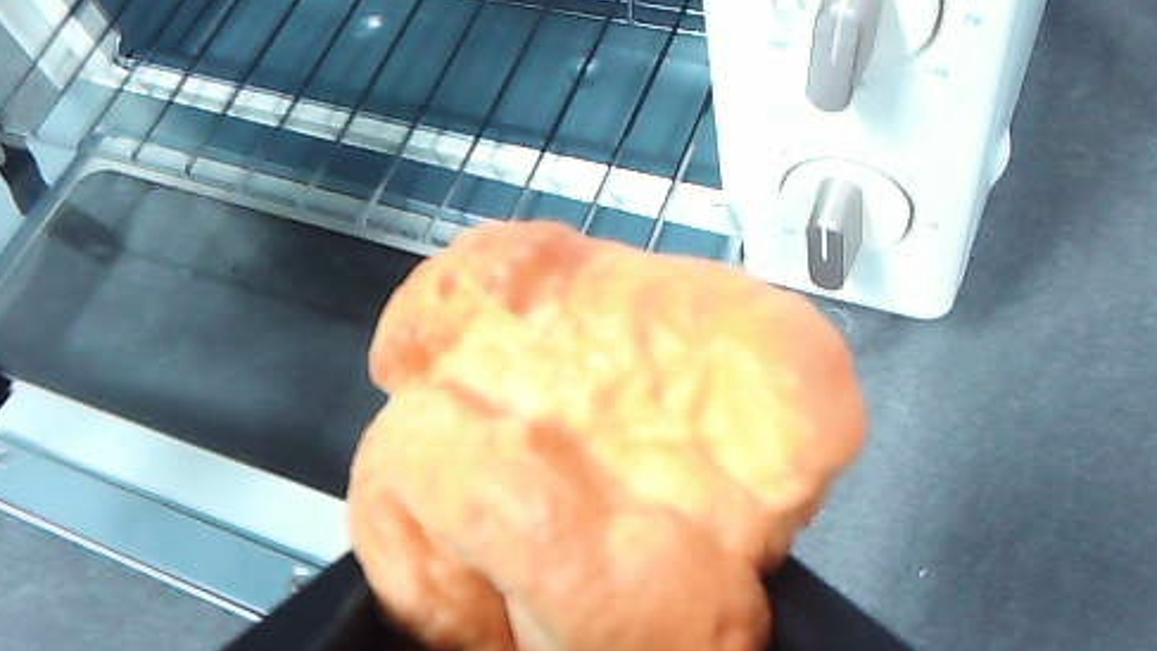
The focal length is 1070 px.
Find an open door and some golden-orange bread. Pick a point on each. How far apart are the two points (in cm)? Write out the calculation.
Open door: pixel (138, 459), depth ≈ 35.4 cm
Golden-orange bread: pixel (599, 433), depth ≈ 10.2 cm
Gap across the image ≈ 14.7 cm
Depth gap = 35.4 - 10.2 = 25.2 cm
Straight-line distance = sqrt(gap across the image^2 + depth gap^2) = sqrt(14.7^2 + 25.2^2) = 29.2 cm
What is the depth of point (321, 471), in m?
0.376
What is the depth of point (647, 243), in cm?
36.0
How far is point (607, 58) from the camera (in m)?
0.426
